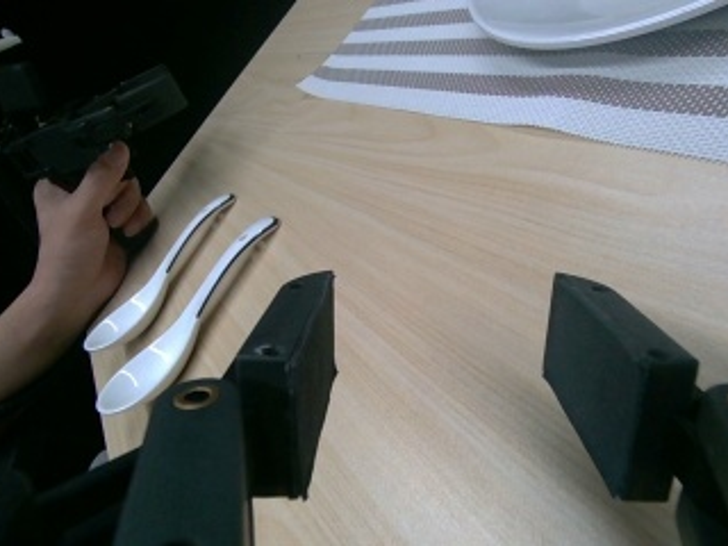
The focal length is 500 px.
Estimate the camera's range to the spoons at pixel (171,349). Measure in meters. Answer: 0.27 meters
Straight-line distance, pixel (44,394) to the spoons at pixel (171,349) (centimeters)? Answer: 21 centimeters
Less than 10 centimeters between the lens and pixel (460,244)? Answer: no
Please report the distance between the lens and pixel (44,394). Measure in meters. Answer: 0.40 meters
